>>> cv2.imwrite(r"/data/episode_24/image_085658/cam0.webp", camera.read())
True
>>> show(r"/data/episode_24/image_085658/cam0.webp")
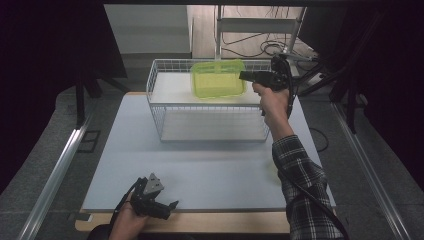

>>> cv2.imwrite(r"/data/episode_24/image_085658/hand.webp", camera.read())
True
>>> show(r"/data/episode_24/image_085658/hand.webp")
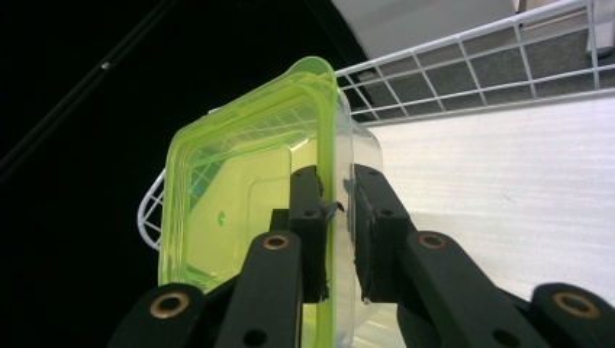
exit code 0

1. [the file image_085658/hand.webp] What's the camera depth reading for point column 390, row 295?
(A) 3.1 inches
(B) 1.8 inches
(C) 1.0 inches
A
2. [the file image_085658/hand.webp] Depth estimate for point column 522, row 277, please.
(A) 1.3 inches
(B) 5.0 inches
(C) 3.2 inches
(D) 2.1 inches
B
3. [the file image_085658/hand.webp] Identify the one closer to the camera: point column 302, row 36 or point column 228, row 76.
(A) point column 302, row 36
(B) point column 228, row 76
B
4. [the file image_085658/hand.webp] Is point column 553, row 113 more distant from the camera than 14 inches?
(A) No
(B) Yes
A
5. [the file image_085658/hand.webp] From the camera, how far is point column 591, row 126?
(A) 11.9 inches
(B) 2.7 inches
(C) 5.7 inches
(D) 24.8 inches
C
